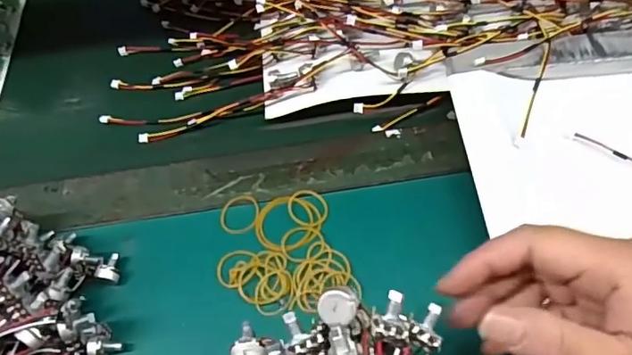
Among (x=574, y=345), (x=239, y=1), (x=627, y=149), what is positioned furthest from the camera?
(x=239, y=1)

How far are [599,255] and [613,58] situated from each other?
25.4 centimetres

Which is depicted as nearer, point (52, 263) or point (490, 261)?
point (490, 261)

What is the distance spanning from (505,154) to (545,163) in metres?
0.029

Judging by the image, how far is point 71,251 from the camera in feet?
1.165

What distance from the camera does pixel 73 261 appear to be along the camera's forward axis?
0.350 m

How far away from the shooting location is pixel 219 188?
0.400m

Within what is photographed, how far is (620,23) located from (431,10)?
0.499 feet

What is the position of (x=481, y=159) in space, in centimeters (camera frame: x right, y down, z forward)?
(11.4, -1.3, 35.8)

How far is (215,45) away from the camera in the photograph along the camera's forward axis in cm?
48.1

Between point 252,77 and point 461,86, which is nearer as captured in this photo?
point 461,86

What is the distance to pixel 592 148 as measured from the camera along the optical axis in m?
0.374

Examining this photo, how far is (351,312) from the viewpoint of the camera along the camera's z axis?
0.705 feet

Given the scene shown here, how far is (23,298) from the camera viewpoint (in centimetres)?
31.3

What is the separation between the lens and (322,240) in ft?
1.207

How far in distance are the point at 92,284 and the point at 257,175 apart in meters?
0.140

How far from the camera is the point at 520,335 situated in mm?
194

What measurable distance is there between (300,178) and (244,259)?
7.6 centimetres

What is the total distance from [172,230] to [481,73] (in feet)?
0.859

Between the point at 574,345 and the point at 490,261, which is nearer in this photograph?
the point at 574,345

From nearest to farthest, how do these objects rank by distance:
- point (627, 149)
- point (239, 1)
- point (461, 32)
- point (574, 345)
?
point (574, 345) → point (627, 149) → point (461, 32) → point (239, 1)

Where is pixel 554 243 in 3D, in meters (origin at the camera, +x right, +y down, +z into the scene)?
(0.099, 0.028, 0.215)

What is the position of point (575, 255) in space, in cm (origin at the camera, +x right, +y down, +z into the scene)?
(10.5, 3.2, 21.0)
